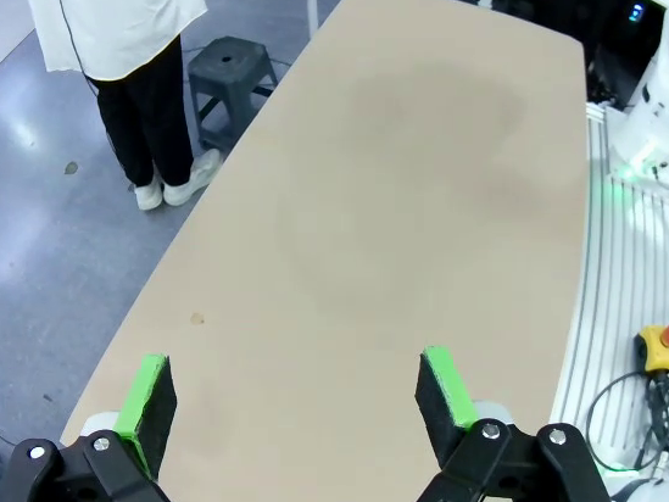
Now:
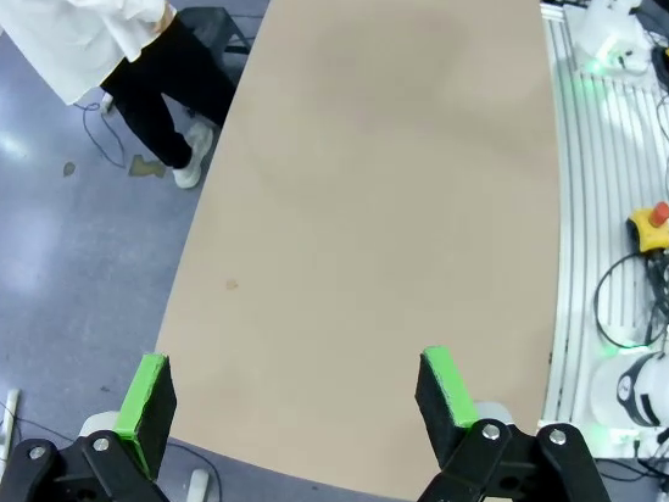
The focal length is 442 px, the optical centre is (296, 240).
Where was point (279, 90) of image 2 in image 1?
[300, 126]
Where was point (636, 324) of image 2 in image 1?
[627, 447]
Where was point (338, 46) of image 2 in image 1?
[371, 96]
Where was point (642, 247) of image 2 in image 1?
[648, 366]
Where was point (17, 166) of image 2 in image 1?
[22, 152]
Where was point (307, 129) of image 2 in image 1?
[320, 172]
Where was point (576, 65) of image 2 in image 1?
[609, 168]
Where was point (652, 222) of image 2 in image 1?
[663, 340]
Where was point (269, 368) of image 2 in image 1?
[218, 420]
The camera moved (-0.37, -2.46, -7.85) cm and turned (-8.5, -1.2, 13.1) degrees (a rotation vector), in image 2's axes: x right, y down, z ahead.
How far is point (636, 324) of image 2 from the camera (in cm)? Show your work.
In image 1: (627, 447)
Lens distortion: too large to triangulate
Depth ≈ 65.0 cm
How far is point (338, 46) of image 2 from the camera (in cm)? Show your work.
In image 1: (371, 96)
Lens distortion: too large to triangulate
Depth ≈ 81.2 cm
